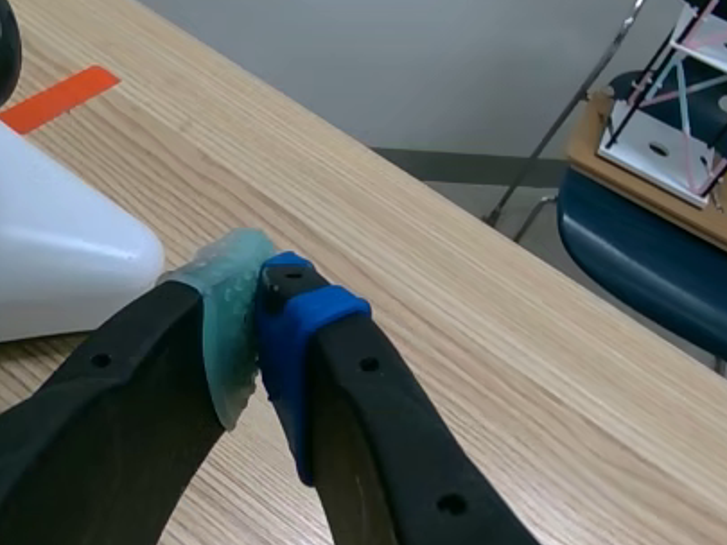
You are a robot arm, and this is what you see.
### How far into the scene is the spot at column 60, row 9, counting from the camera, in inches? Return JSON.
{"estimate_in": 16.5}

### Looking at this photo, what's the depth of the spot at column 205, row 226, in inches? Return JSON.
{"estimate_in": 13.5}

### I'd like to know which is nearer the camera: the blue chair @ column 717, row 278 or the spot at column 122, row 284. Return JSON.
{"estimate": "spot at column 122, row 284"}

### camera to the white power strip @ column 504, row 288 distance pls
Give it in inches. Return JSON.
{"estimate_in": null}

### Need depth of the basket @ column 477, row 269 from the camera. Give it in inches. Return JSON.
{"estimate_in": null}

